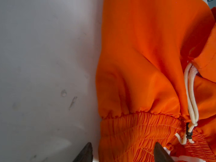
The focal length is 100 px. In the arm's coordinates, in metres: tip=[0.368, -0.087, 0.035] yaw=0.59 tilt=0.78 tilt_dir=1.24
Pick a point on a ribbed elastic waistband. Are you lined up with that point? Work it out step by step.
Ribbed elastic waistband: at (135, 133)
Going straight down, the gripper lands at: (119, 145)
Gap right in the image ~ 0.019 m
Gap up in the image ~ 0.005 m
Image right, in the arm's axes = (cos(yaw), sin(yaw)) = (cos(0.59), sin(0.59)) = (0.831, 0.556)
Image up, in the arm's axes = (-sin(yaw), cos(yaw)) = (-0.556, 0.831)
Move = gap right * image right + gap up * image up = 0.019 * (0.831, 0.556) + 0.005 * (-0.556, 0.831) = (0.013, 0.015) m
Target = tip + move = (0.368, -0.087) + (0.013, 0.015) = (0.381, -0.072) m
Length of the move = sqrt(0.013**2 + 0.015**2) = 0.01985 m
Lined up (within 0.02 m)? 0.01985 < 0.02, so yes
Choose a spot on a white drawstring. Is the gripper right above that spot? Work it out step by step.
White drawstring: at (192, 97)
Going straight down, the gripper lands at: (119, 145)
Gap right in the image ~ 0.105 m
Gap up in the image ~ 0.038 m
Image right, in the arm's axes = (cos(yaw), sin(yaw)) = (cos(0.59), sin(0.59)) = (0.831, 0.556)
Image up, in the arm's axes = (-sin(yaw), cos(yaw)) = (-0.556, 0.831)
Move = gap right * image right + gap up * image up = 0.105 * (0.831, 0.556) + 0.038 * (-0.556, 0.831) = (0.066, 0.090) m
Target = tip + move = (0.368, -0.087) + (0.066, 0.090) = (0.434, 0.003) m
Length of the move = sqrt(0.066**2 + 0.090**2) = 0.112 m
Lined up (within 0.02 m)? 0.112 >= 0.02, so no
